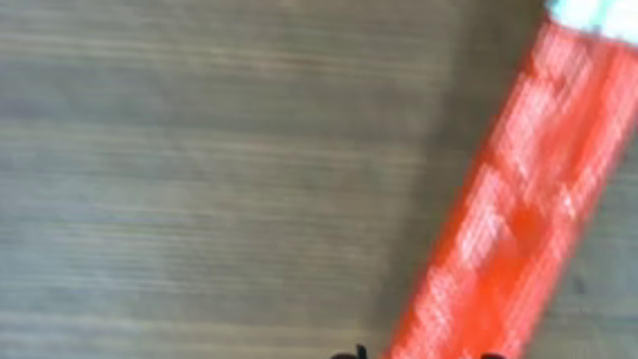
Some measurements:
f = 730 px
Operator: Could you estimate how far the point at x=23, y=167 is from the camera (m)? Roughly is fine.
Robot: The camera is 0.16 meters from the point at x=23, y=167.
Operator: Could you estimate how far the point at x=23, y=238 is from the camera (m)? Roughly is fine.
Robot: The camera is 0.17 meters from the point at x=23, y=238.
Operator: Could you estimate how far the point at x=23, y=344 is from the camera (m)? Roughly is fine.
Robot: The camera is 0.18 meters from the point at x=23, y=344.
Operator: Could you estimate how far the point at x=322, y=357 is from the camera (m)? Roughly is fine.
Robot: The camera is 0.18 meters from the point at x=322, y=357.
